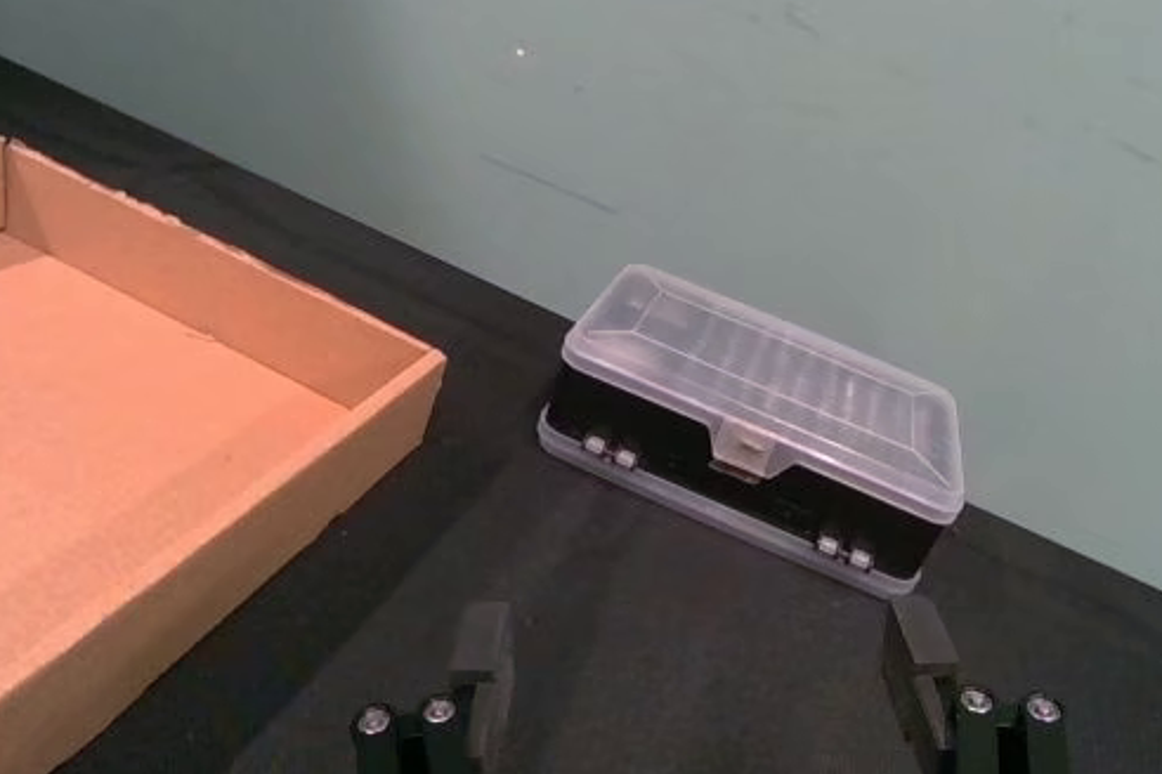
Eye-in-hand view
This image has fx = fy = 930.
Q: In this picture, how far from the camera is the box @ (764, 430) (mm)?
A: ~333mm
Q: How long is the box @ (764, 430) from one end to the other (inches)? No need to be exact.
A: ~6in
